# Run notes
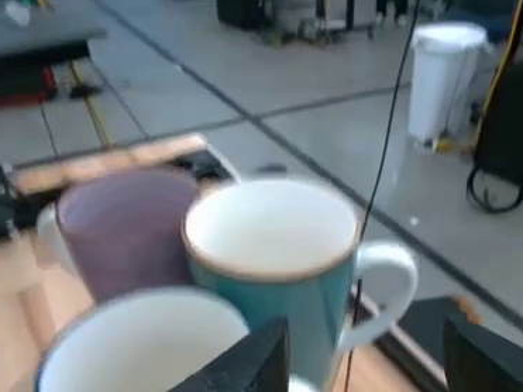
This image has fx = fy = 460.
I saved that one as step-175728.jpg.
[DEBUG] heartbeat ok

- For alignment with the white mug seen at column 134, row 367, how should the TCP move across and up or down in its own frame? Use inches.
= left 3.7 / down 2.3
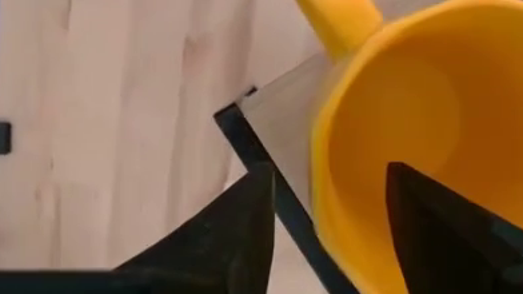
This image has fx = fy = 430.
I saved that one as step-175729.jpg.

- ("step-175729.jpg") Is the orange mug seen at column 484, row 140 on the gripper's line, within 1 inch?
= No.
